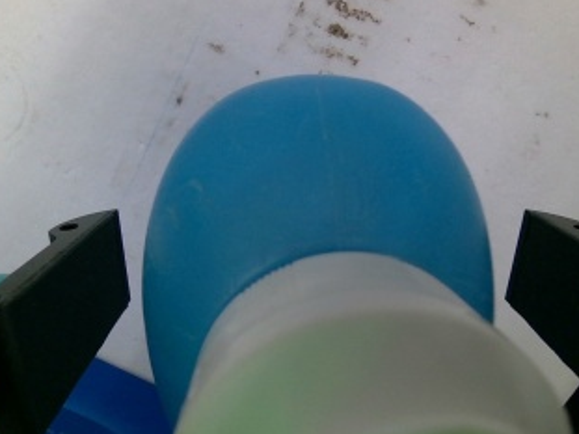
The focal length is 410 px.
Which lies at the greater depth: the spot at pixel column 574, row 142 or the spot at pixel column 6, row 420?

spot at pixel column 574, row 142

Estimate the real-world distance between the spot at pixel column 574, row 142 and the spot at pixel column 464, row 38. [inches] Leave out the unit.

3.3

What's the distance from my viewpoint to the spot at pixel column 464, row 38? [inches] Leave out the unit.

8.0

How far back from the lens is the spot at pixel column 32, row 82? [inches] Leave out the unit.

7.7

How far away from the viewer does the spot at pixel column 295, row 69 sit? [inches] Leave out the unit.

7.9

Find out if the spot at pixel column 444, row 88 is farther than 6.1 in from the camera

Yes

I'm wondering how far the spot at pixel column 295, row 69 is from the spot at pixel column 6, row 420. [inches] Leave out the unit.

7.1

